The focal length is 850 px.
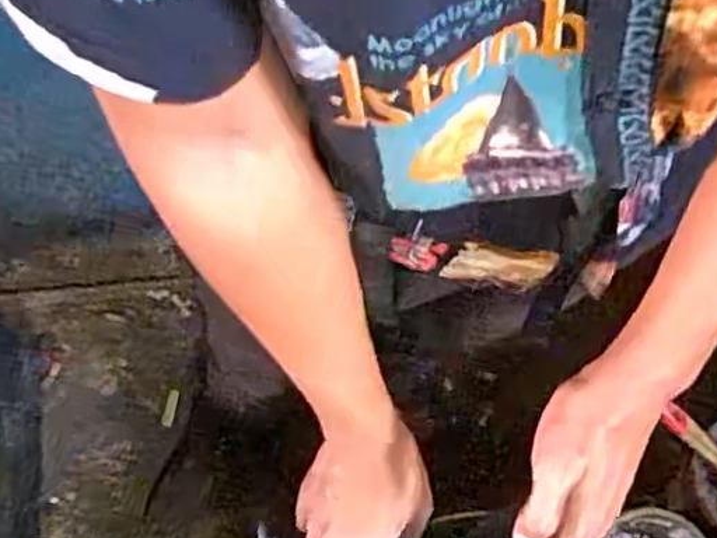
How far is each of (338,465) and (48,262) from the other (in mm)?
893

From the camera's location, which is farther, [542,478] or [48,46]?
[542,478]

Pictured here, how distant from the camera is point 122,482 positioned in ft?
4.338

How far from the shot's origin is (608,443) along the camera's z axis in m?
0.440

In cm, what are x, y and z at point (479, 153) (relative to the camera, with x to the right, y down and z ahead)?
(5.7, -5.3, 39.9)

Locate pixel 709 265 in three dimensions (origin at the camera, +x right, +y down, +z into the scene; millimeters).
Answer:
(167, -1, 400)

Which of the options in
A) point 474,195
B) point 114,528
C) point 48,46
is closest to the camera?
point 48,46

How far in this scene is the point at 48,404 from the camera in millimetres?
1275

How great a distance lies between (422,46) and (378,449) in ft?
0.964

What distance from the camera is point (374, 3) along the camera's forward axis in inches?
11.47

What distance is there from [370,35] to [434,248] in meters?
0.251

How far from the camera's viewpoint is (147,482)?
1332mm

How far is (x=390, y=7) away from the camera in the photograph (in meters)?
0.291

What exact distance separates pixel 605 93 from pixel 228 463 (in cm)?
113.8

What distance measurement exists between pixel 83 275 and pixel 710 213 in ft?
3.628

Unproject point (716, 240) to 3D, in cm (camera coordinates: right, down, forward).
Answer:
(17.0, -1.3, 39.8)

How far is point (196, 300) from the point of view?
4.641ft

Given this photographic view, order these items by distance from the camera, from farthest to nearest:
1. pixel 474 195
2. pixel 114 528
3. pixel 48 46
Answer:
1. pixel 114 528
2. pixel 474 195
3. pixel 48 46

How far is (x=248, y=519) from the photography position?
1.342 m

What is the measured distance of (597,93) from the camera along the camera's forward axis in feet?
1.167

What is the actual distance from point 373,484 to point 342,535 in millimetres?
44

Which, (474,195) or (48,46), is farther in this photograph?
(474,195)
